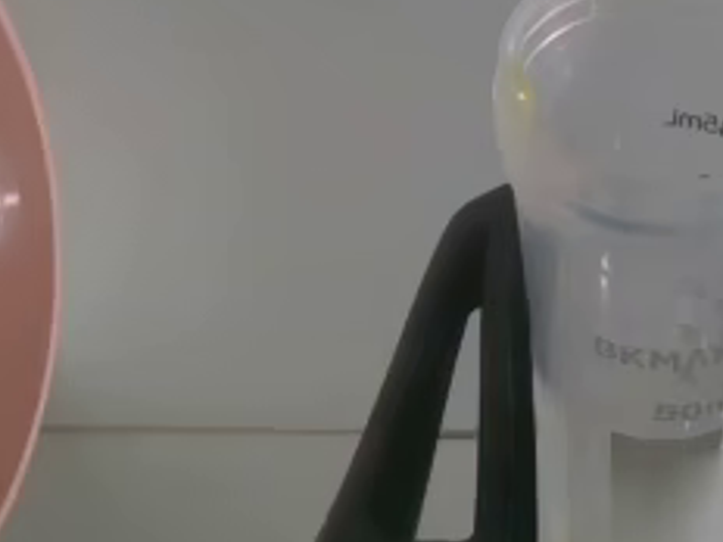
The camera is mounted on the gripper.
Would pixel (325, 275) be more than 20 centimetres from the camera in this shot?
Yes.
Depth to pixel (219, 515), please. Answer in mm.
Approximately 435 millimetres.
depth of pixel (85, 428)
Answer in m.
Approximately 0.427 metres.
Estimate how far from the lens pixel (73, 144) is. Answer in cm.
Approximately 34.3 centimetres.
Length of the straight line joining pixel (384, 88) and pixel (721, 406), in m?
Approximately 0.219 metres.
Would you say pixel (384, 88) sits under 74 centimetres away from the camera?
Yes.
